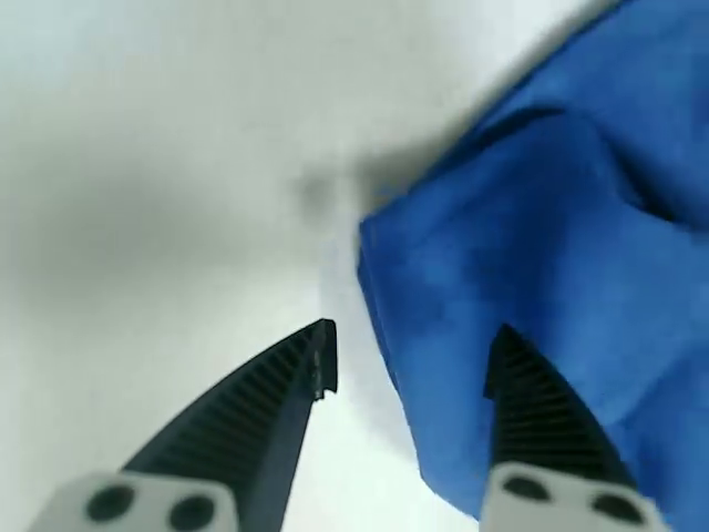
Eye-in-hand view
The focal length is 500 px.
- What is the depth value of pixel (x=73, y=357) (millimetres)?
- approximately 168 millimetres
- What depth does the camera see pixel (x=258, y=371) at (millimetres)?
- approximately 109 millimetres
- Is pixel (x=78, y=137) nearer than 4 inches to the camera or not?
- no
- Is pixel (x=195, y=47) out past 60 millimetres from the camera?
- yes
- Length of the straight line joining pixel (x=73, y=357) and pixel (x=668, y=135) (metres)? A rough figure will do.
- approximately 0.20 metres
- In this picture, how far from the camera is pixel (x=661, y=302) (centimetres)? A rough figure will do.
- approximately 16 centimetres
